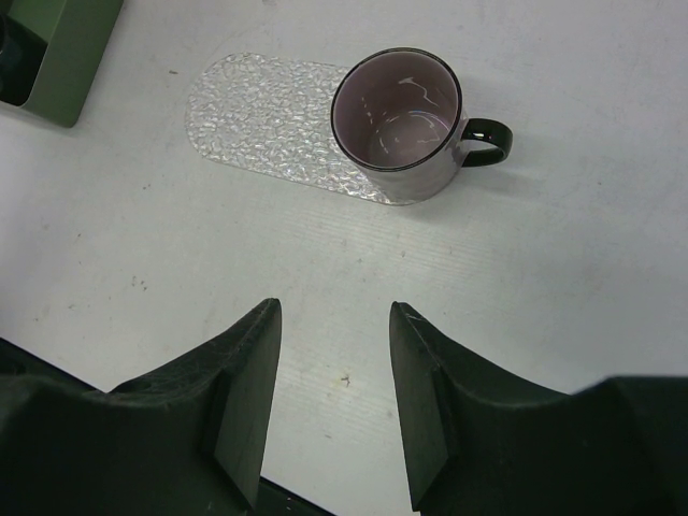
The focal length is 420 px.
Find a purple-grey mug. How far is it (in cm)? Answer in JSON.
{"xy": [400, 120], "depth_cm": 35.6}
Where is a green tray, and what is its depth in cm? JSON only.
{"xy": [75, 27], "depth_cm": 45.6}
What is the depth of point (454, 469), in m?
0.069
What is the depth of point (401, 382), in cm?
12.0
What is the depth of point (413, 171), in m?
0.276
